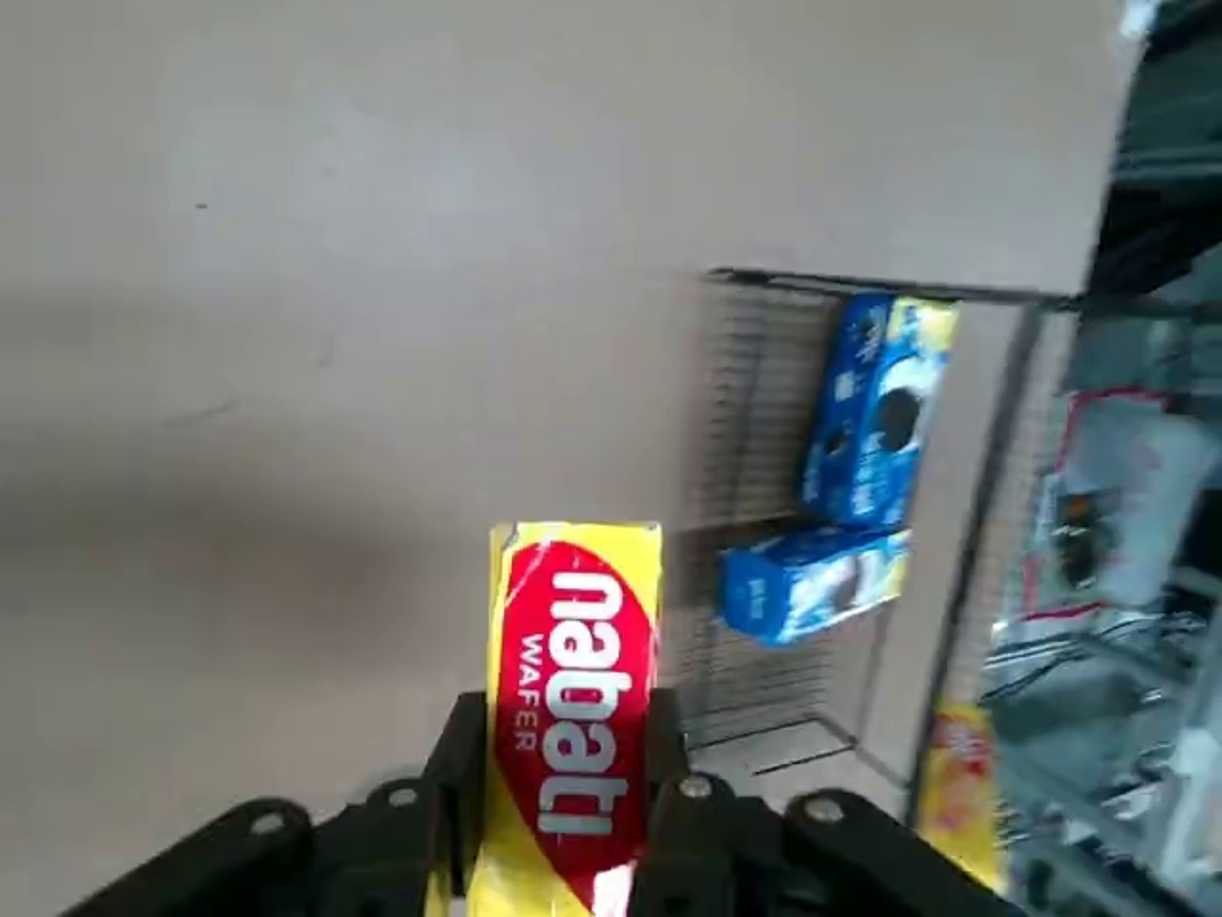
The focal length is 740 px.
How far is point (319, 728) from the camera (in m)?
0.491
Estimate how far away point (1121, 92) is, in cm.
66.6
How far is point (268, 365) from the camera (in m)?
0.420
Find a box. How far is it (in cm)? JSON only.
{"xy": [892, 339], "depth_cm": 53.3}
